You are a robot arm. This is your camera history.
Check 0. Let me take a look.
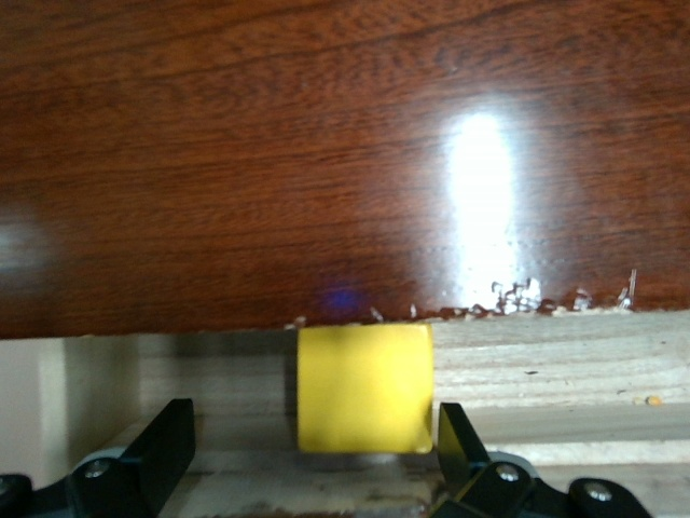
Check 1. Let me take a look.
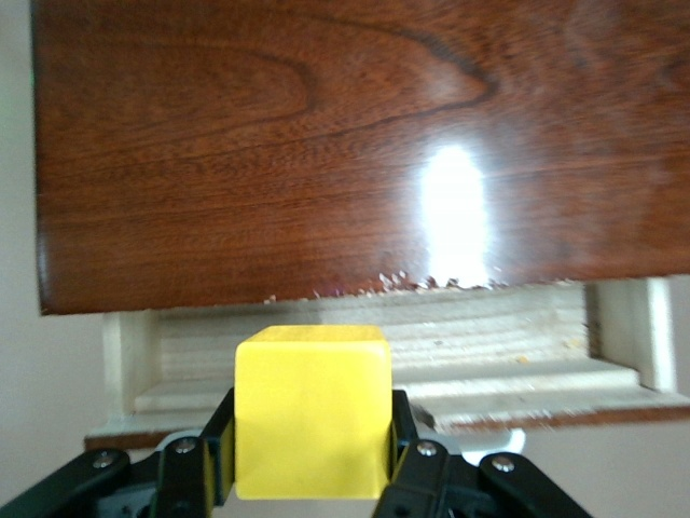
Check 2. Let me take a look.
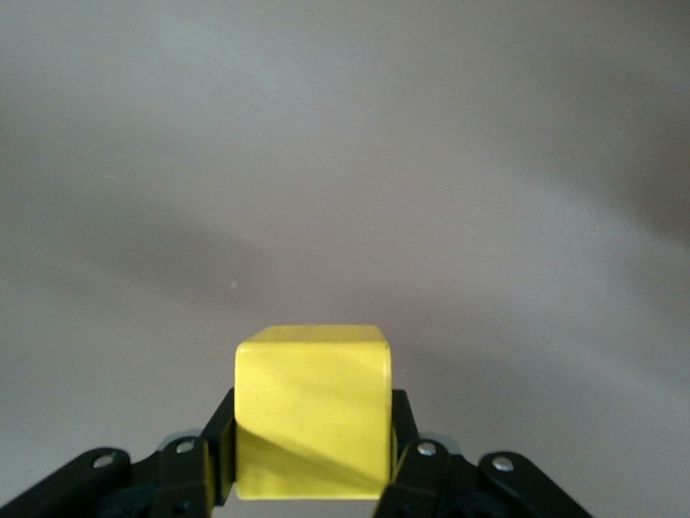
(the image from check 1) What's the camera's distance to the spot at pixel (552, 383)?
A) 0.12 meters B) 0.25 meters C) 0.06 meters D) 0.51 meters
B)
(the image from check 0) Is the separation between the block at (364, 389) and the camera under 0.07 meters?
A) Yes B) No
B)
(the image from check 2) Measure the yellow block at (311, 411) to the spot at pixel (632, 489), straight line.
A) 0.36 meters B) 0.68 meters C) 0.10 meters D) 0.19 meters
A)
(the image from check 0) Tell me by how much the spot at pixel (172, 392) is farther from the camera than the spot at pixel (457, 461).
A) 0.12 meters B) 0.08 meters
B)
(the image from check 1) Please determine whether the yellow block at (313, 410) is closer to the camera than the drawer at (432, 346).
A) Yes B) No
A)
